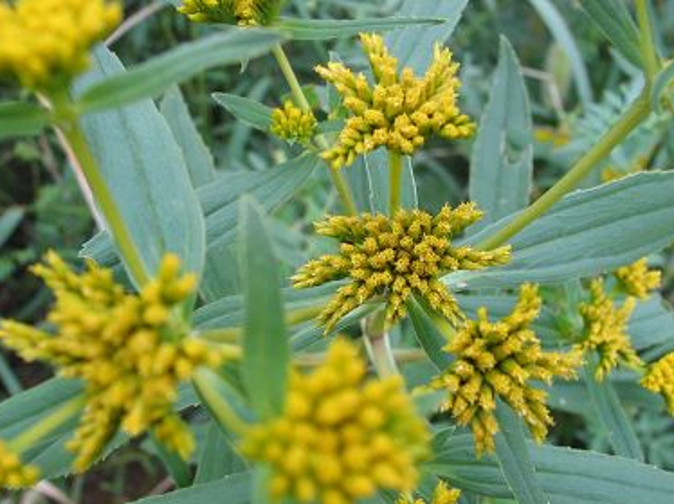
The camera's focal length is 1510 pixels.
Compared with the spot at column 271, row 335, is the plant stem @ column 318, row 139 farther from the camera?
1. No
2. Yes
2
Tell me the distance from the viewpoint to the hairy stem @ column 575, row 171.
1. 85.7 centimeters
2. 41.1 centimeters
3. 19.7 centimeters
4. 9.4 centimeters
3
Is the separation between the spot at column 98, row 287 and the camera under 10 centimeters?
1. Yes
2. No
2
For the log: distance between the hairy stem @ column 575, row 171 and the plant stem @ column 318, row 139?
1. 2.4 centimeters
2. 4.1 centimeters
2
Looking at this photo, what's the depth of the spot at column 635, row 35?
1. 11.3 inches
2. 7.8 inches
2
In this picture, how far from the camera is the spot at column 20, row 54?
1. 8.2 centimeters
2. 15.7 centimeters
2
